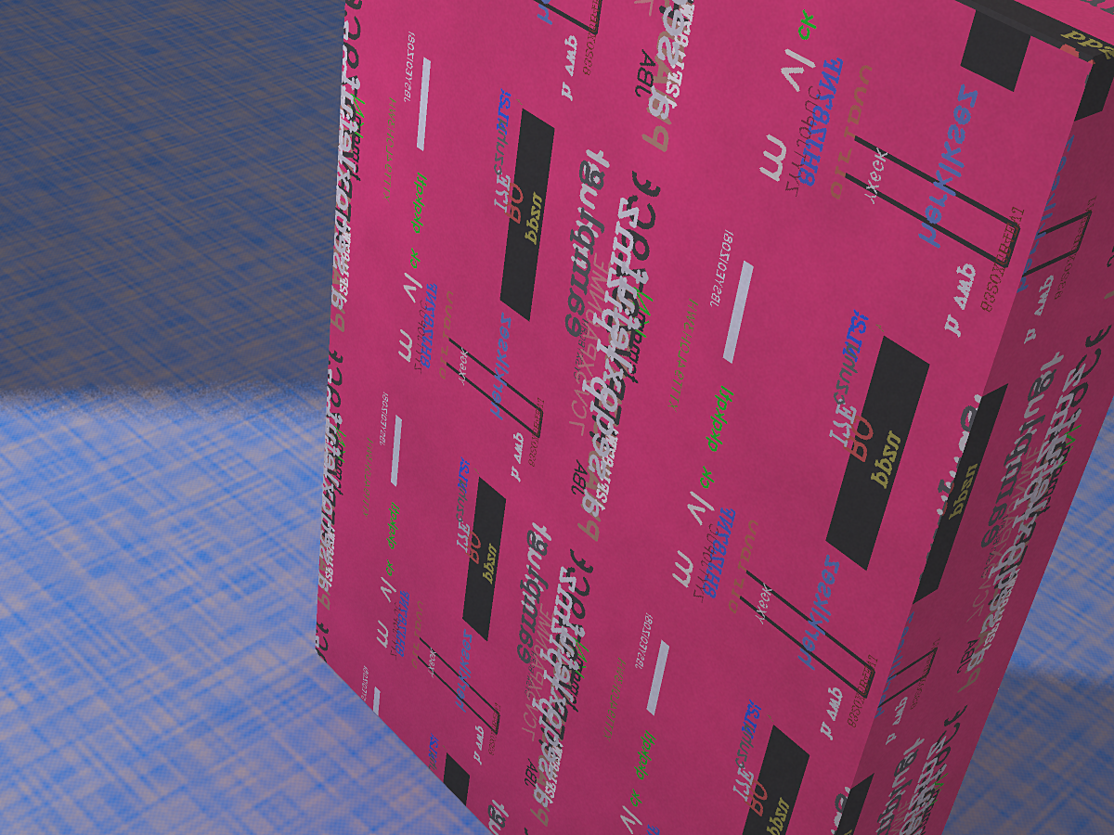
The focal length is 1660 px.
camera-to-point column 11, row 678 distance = 50.4 cm
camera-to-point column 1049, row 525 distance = 34.9 cm
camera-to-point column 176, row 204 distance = 74.1 cm
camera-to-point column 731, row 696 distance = 37.2 cm
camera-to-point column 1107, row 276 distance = 30.0 cm
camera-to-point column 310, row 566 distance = 56.0 cm
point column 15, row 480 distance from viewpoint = 57.7 cm
